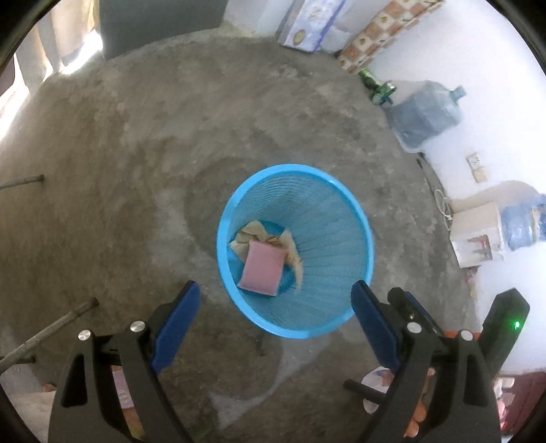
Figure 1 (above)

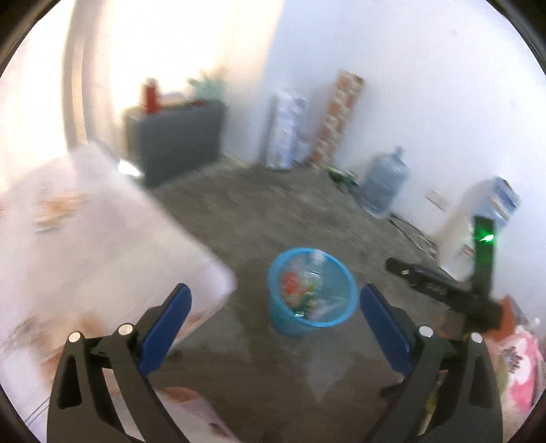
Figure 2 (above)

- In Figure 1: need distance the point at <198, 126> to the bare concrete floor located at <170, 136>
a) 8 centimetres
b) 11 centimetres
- a
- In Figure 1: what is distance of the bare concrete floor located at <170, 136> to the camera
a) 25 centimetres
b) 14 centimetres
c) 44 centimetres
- c
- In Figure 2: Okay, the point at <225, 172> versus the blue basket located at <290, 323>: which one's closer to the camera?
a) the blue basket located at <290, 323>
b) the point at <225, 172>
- a
